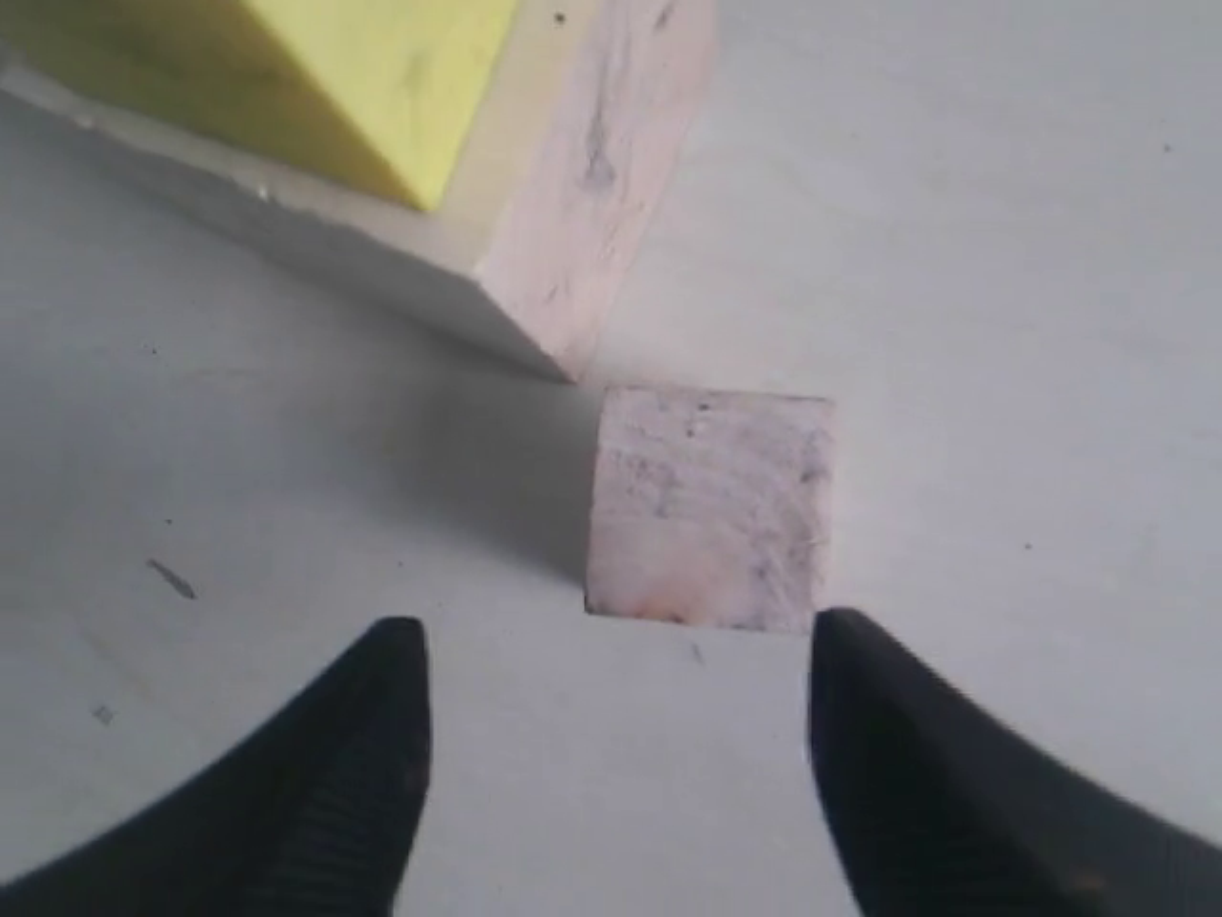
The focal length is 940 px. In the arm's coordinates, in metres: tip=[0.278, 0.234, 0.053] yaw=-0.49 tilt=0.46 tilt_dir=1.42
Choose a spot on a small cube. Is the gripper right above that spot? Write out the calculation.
Small cube: pixel (711, 509)
Spot straight below the gripper: (646, 643)
Gap right in the picture ≈ 0.010 m
Gap up in the picture ≈ 0.021 m
Picture right, in the arm's axes = (cos(yaw), sin(yaw)) = (cos(-0.49), sin(-0.49)) = (0.882, -0.471)
Picture up, in the arm's axes = (-sin(yaw), cos(yaw)) = (0.471, 0.882)
Move = gap right * picture right + gap up * picture up = 0.010 * (0.882, -0.471) + 0.021 * (0.471, 0.882) = (0.019, 0.014) m
Target = tip + move = (0.278, 0.234) + (0.019, 0.014) = (0.297, 0.248) m
Length of the move = sqrt(0.019^2 + 0.014^2) = 0.024 m
Lined up (within 0.02 m)? 0.024 >= 0.02, so no
